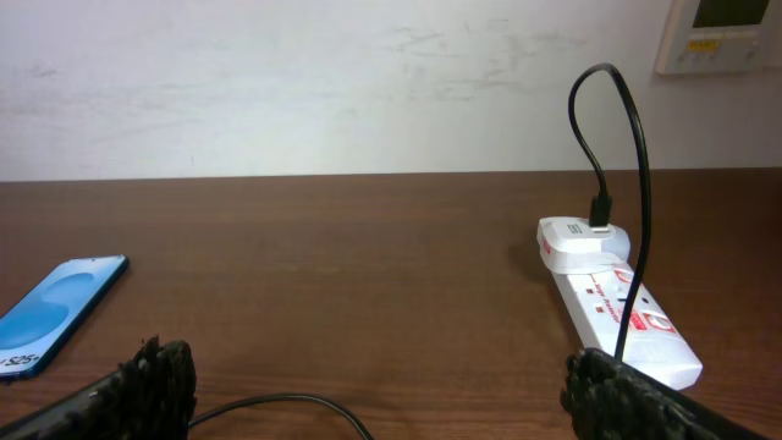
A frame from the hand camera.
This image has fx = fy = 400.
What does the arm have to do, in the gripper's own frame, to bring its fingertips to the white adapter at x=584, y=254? right by 16.7cm, down by 9.7cm, forward by 22.4cm
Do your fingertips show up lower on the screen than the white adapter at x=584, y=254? yes
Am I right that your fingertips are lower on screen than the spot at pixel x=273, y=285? yes
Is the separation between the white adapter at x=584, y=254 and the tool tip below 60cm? yes
